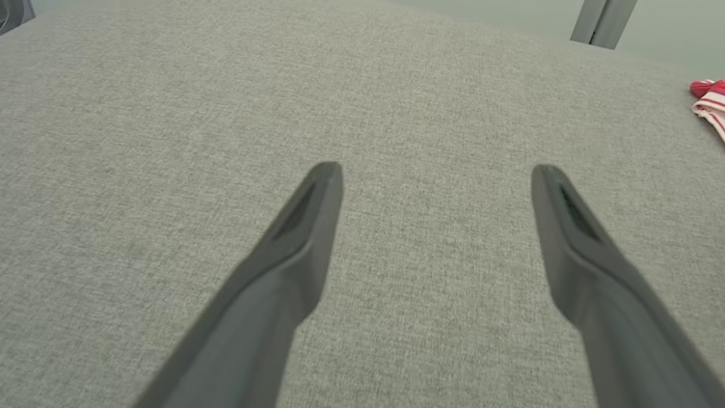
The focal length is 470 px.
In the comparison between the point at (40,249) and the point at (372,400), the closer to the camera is the point at (372,400).
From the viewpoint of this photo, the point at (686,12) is 24 in away.
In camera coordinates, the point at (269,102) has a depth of 11 in.
